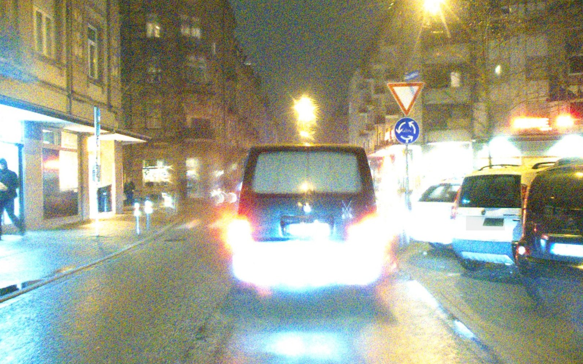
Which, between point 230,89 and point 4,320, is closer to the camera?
point 4,320

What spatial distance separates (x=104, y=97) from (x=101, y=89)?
0.53m

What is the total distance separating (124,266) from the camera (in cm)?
1048

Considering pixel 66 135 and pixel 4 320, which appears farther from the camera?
pixel 66 135

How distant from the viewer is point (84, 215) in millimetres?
20885

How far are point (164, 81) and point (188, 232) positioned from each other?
106 ft

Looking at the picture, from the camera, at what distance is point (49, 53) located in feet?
63.1

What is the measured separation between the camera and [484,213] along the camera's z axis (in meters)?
8.67

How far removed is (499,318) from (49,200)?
15.0 meters

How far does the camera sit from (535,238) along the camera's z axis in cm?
651

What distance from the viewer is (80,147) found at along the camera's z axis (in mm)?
20672

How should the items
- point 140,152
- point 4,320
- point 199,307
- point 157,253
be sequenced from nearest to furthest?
point 4,320
point 199,307
point 157,253
point 140,152

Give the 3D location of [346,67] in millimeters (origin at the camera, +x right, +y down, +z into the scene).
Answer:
(1260, -2481, 13308)

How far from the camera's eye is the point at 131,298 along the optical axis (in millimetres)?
7635

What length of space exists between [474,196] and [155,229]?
386 inches

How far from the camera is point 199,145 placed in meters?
48.4

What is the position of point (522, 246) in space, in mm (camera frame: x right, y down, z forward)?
(2679, 711, 6694)

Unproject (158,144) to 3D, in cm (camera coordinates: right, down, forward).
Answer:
(-1054, -286, 4715)

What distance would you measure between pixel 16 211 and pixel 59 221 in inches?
165

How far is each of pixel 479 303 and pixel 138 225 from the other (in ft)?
35.7

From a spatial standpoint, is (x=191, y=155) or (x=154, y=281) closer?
(x=154, y=281)

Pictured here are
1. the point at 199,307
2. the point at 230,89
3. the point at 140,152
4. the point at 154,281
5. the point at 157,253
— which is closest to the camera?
the point at 199,307

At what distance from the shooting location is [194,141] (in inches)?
1864
